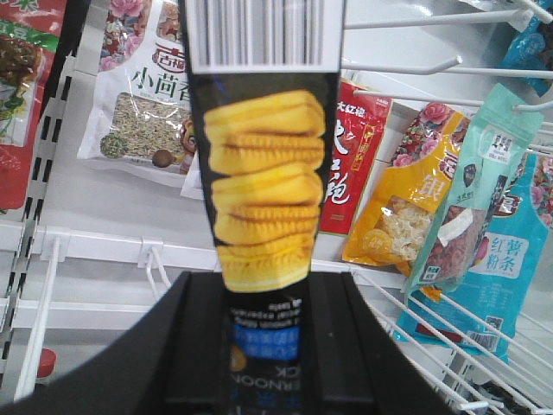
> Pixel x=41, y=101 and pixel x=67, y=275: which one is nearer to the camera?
pixel x=41, y=101
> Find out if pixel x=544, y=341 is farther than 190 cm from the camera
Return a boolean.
false
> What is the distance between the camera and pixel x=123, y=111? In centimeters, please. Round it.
43 cm
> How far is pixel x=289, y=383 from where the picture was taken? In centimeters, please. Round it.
10 cm
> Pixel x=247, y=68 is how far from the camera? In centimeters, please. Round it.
8 cm
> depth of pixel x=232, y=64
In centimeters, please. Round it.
8 cm
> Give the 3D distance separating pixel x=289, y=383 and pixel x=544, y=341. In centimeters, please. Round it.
111 cm
